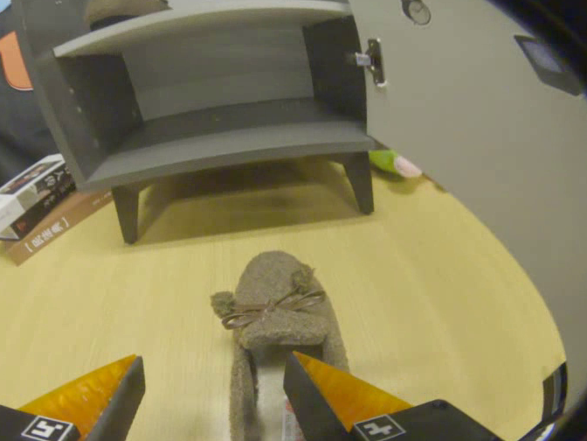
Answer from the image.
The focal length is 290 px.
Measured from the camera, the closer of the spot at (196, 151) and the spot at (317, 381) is the spot at (317, 381).
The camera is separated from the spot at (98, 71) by 0.283 m.
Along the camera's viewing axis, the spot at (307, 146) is 0.296 m out.
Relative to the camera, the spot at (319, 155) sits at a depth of 0.332 m.
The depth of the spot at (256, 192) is 0.464 m.
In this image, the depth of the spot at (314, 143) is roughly 0.296 m.
